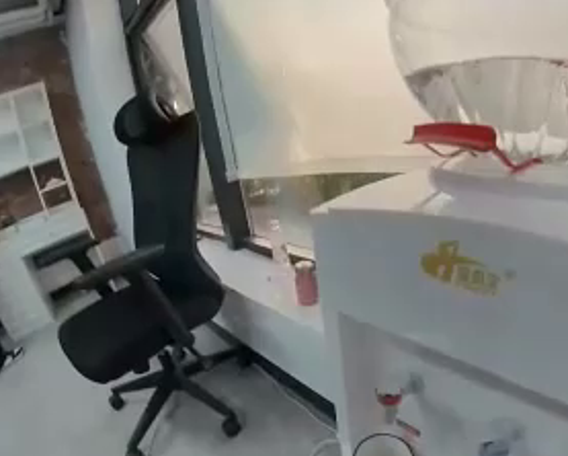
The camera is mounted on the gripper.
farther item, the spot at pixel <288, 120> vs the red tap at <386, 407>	the spot at pixel <288, 120>
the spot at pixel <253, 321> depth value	119.9 cm
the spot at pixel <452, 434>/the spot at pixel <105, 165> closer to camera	the spot at pixel <452, 434>
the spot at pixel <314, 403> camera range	100.1 cm
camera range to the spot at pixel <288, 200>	143.8 cm
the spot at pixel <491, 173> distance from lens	22.0 cm
